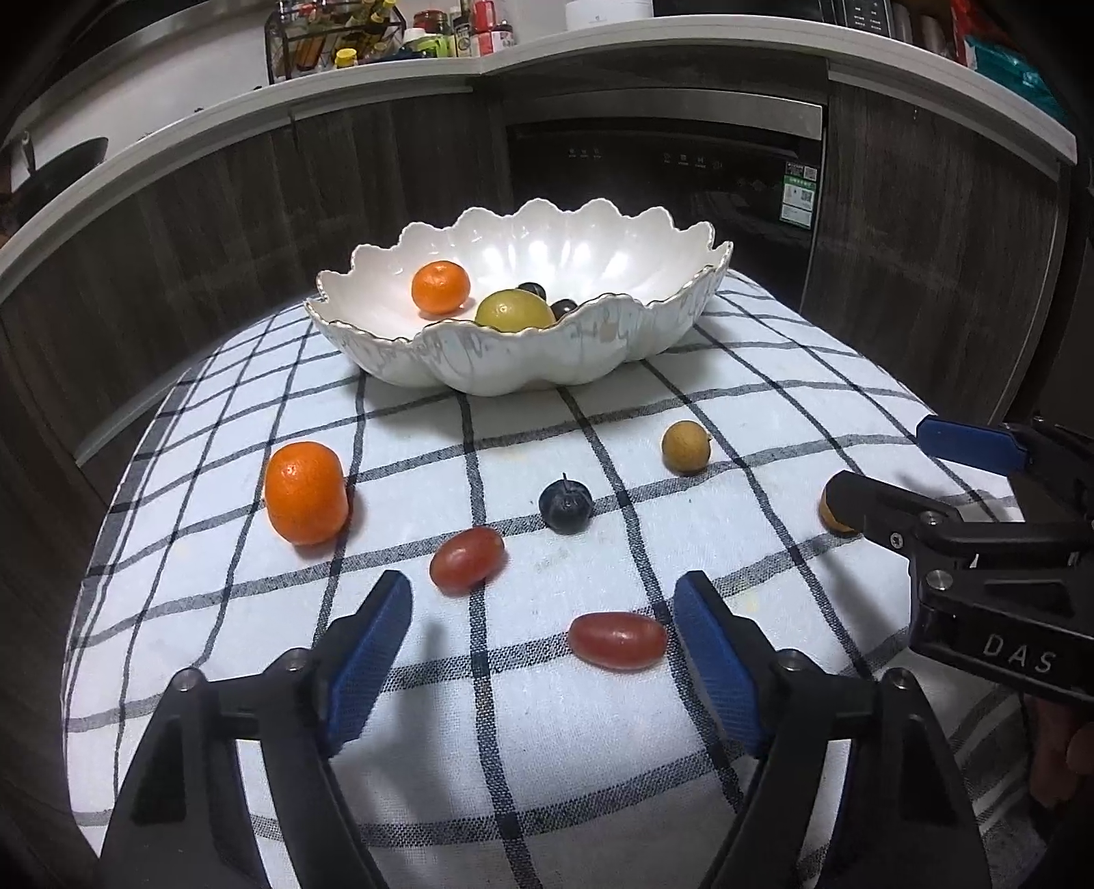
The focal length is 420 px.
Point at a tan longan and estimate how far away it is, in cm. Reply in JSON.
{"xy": [686, 447], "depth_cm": 17.2}
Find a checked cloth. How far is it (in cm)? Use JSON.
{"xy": [519, 752], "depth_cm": 10.3}
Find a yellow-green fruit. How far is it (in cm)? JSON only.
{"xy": [513, 312], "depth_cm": 20.7}
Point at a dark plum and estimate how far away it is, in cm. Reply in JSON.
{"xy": [565, 506], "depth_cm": 15.9}
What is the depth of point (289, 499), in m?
0.143
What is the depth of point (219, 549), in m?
0.164
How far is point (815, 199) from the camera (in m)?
0.361
